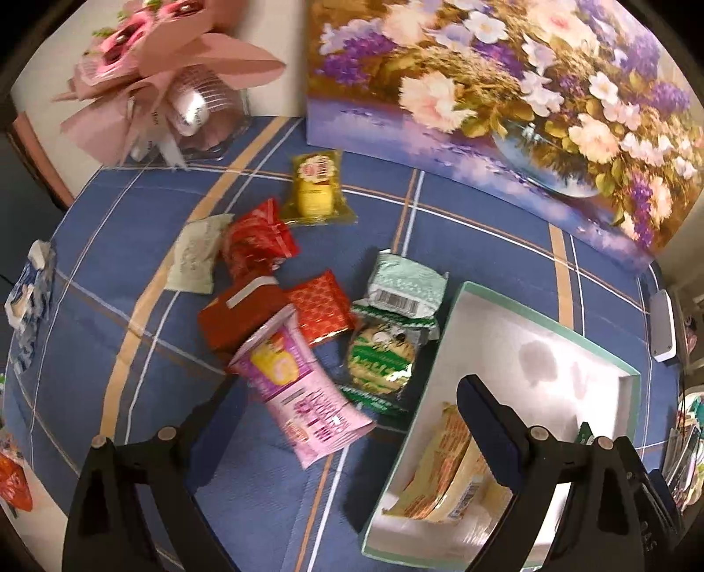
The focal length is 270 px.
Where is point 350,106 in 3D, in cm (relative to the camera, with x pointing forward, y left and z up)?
(26.5, 0.1, 23.7)

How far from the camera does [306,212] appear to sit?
0.25m

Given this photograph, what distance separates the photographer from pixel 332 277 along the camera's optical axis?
9.20 inches

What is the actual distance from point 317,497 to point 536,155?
41.7cm

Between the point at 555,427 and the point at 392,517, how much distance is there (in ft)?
0.58

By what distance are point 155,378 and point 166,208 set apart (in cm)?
21.8

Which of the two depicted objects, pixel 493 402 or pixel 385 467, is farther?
pixel 385 467

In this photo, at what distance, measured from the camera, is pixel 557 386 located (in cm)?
20.5

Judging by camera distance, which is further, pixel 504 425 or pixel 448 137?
pixel 448 137

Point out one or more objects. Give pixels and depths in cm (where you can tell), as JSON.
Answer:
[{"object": "flower painting", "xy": [506, 88]}, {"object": "green round pack", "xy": [381, 357], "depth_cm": 19.1}, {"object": "pink pack", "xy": [304, 396], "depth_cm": 16.9}, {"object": "pale green pack", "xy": [406, 285], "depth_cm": 21.3}, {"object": "yellow pack", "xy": [314, 188], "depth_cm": 23.6}, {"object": "wrapped bun", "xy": [444, 480], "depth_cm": 14.2}]

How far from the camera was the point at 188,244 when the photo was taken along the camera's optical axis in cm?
23.6

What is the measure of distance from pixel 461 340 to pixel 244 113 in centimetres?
43.7

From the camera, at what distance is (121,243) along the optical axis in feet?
0.84

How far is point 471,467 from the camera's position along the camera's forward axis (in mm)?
144

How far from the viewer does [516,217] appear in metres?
0.29

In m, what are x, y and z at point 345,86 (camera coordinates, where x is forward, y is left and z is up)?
(0.243, 0.007, 0.255)

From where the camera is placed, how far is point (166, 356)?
20.8 cm

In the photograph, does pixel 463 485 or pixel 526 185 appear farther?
pixel 526 185
